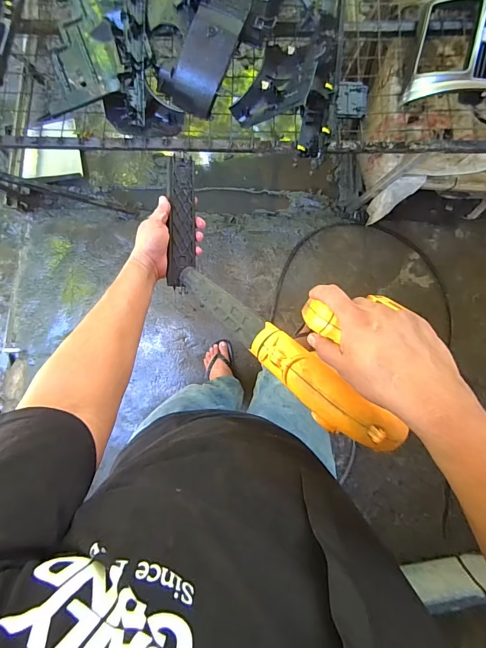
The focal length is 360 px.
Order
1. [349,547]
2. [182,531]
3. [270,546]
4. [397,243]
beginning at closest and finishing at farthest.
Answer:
[182,531]
[270,546]
[349,547]
[397,243]

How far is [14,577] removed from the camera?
20.4 cm

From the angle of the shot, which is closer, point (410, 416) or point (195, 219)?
point (410, 416)

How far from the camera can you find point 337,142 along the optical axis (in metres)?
0.867

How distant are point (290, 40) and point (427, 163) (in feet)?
1.917

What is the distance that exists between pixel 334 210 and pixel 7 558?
1539mm

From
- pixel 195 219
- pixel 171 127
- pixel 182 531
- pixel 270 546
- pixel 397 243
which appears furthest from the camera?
pixel 397 243

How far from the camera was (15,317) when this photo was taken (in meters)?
1.478

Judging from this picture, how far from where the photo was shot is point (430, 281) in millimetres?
1437

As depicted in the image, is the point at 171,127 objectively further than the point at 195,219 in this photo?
Yes

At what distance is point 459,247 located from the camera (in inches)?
57.99

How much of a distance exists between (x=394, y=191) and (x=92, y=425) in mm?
1180

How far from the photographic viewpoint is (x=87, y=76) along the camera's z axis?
760mm

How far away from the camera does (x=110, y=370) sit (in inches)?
16.96

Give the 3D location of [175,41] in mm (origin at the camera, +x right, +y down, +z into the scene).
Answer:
(-162, -686, 778)

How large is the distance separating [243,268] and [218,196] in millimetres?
428

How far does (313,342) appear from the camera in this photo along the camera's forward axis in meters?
0.412

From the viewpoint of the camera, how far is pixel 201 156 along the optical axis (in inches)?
60.18

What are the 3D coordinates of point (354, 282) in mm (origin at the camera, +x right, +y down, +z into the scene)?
(440, -179, 1483)

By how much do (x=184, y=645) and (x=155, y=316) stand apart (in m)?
1.316

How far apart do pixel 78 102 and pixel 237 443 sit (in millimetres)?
835

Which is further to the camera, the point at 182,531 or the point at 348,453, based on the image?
the point at 348,453

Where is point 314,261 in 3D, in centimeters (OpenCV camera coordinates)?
(28.2, -26.5, 147.4)
